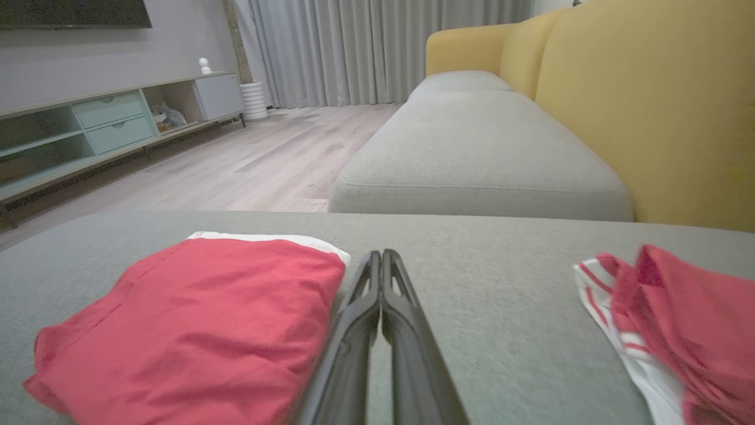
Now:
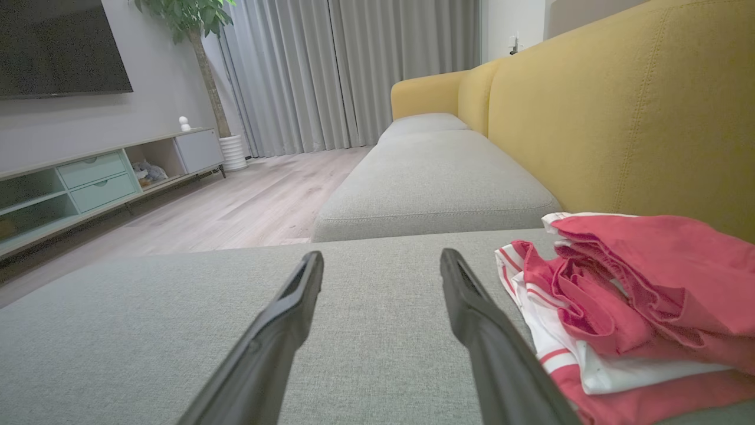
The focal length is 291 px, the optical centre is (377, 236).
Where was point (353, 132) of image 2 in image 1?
[380, 87]
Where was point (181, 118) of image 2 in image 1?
[202, 59]
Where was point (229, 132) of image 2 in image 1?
[250, 78]
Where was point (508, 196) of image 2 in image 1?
[568, 176]
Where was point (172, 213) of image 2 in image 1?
[189, 161]
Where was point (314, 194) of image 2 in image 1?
[334, 152]
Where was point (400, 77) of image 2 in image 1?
[438, 26]
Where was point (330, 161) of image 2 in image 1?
[354, 117]
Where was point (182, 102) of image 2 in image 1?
[203, 42]
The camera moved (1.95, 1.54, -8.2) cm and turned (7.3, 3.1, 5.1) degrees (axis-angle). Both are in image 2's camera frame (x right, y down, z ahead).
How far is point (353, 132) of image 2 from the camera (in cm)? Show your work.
Match in image 1: (380, 87)
Lens distortion: small
With the camera's turn undone = (380, 87) rotated by (-7.3, -3.1, -5.1) degrees = (354, 132)
Disparity in x = 354 - 353 = 1 px, too small to triangulate
Depth ~ 363.9 cm
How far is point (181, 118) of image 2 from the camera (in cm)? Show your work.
Match in image 1: (202, 59)
Lens distortion: small
With the camera's turn undone = (202, 59) rotated by (-7.3, -3.1, -5.1) degrees = (179, 117)
Disparity in x = 179 - 181 = -2 px, too small to triangulate
Depth ~ 265.3 cm
